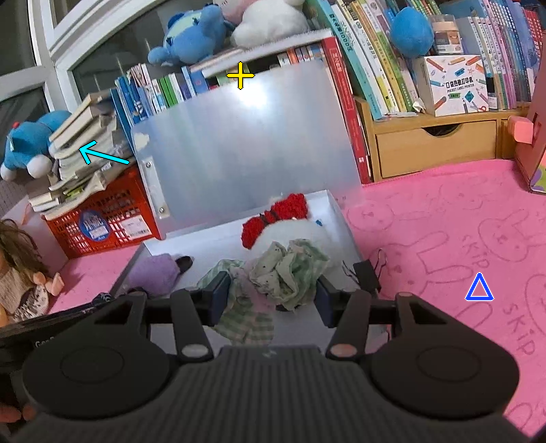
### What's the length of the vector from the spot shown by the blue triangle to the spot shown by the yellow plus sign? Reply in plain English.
It comes to 40.1 centimeters.

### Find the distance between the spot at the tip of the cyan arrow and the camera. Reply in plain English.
I'd say 36.9 centimeters.

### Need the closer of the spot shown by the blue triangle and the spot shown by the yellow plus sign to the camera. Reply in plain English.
The spot shown by the blue triangle is closer to the camera.

